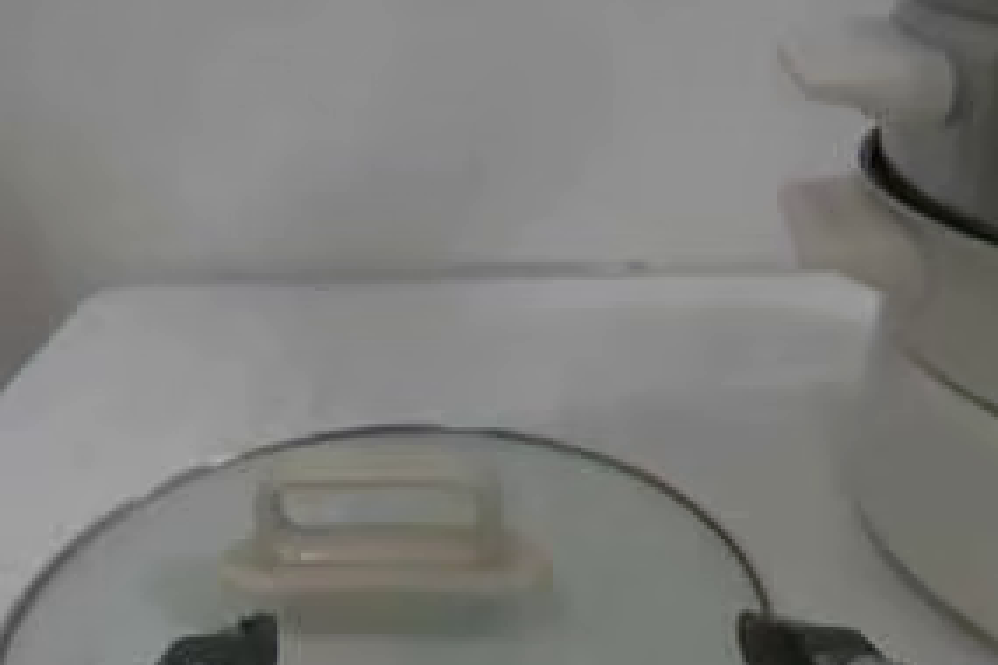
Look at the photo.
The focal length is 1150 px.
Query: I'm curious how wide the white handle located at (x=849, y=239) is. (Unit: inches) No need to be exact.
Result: I'd put it at 1 in.
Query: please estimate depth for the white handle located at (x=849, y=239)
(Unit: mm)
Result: That's 407 mm.
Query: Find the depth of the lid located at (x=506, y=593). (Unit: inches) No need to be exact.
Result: Maybe 17 in.
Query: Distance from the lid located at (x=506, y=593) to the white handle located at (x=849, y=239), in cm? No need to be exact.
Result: Estimated: 18 cm.
